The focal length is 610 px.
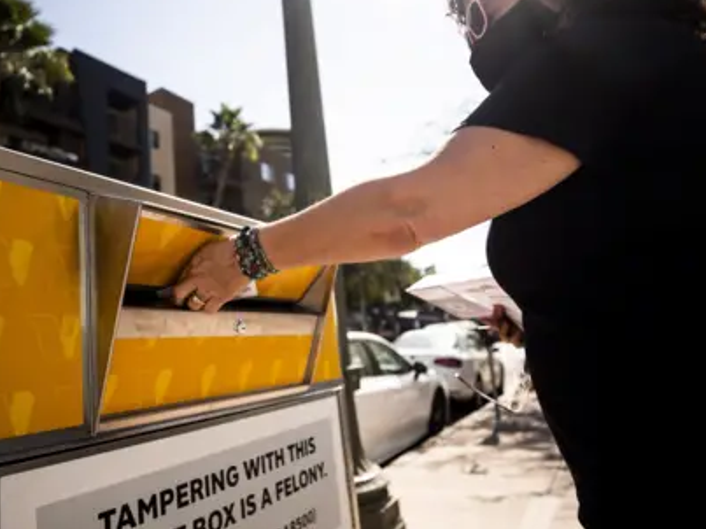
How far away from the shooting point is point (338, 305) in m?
4.15

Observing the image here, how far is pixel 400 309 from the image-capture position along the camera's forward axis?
44505mm

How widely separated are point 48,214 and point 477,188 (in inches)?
32.7

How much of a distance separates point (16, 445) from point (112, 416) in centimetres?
23

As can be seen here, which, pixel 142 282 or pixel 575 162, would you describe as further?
pixel 142 282

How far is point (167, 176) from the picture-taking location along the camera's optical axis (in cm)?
2989

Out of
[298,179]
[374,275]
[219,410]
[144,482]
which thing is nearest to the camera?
[144,482]

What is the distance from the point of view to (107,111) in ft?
80.0

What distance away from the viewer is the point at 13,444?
107 centimetres

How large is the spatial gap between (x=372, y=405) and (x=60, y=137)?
21.1 meters

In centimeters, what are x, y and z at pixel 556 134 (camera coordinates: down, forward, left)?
(-21, 102, -32)

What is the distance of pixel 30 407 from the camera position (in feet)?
3.64

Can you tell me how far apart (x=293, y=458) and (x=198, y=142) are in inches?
1243

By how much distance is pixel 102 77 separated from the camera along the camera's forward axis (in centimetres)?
2414

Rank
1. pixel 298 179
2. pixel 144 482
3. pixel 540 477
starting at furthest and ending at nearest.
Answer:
pixel 540 477 > pixel 298 179 > pixel 144 482

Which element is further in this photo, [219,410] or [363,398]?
[363,398]

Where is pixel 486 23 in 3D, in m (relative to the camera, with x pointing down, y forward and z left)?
(-0.49, 1.28, -0.27)

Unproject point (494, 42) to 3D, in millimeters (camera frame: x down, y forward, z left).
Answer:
(-439, 1248, -278)

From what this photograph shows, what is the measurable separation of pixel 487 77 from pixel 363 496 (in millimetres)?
3216

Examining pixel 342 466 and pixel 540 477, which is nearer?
pixel 342 466

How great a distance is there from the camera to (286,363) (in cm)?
194

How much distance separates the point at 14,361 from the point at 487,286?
128 cm

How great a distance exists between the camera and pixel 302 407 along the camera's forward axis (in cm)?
196
